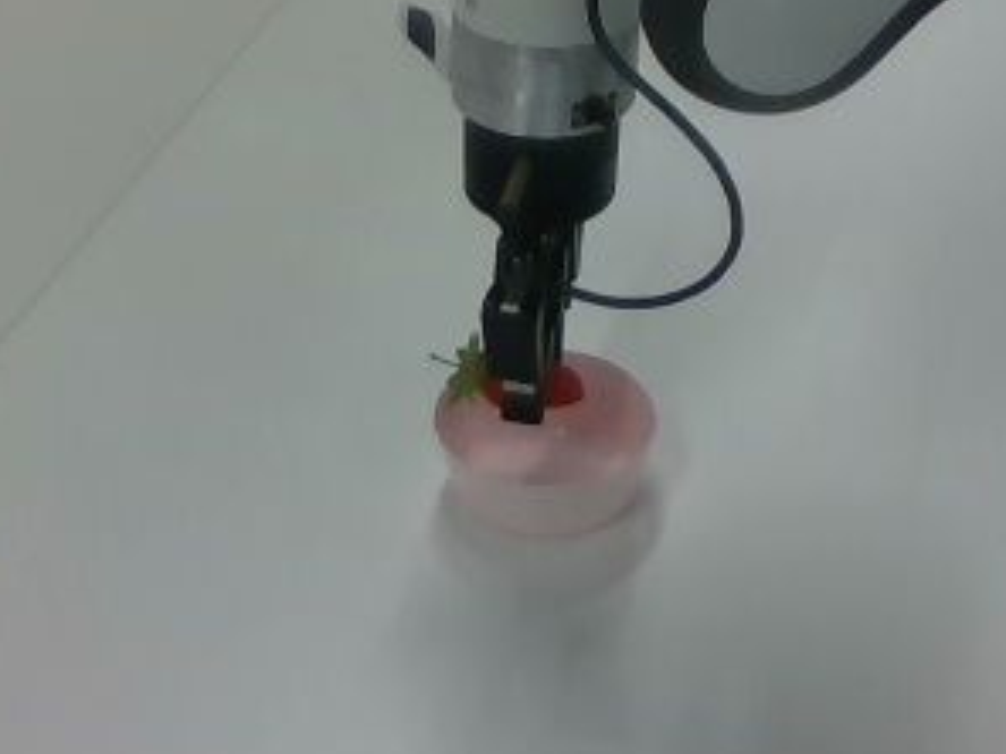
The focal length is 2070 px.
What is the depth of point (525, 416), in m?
1.05
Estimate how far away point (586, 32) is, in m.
0.91
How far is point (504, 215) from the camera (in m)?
0.97
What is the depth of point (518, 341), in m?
0.98
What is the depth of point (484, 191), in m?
0.97
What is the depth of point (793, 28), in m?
0.80
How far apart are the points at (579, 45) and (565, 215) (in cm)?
9.3
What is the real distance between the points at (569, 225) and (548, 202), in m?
0.02
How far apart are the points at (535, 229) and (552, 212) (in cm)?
1.2
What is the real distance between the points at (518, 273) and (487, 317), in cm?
2.8
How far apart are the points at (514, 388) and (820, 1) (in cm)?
30.5
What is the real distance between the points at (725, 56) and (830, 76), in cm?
4.4
